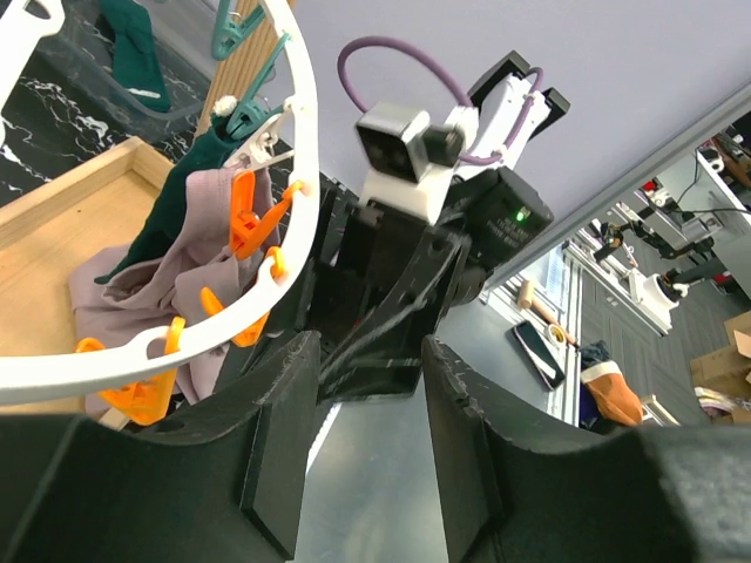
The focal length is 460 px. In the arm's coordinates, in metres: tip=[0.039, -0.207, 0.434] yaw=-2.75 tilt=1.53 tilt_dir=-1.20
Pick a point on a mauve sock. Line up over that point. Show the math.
Mauve sock: at (130, 299)
Going straight down, the gripper lands at: (136, 533)
Offset right in the image ~ -0.079 m
Offset up in the image ~ 0.184 m
Image right, in the arm's axes = (cos(yaw), sin(yaw)) = (cos(-2.75), sin(-2.75)) = (-0.924, -0.382)
Image up, in the arm's axes = (-sin(yaw), cos(yaw)) = (0.382, -0.924)
Move = offset right * image right + offset up * image up = -0.079 * (-0.924, -0.382) + 0.184 * (0.382, -0.924) = (0.143, -0.140) m
Goal = tip + move = (0.039, -0.207) + (0.143, -0.140) = (0.182, -0.347) m
Distance to move = sqrt(0.143**2 + (-0.140)**2) = 0.200 m
Lined up before moving (within 0.02 m)? 0.200 >= 0.02, so no
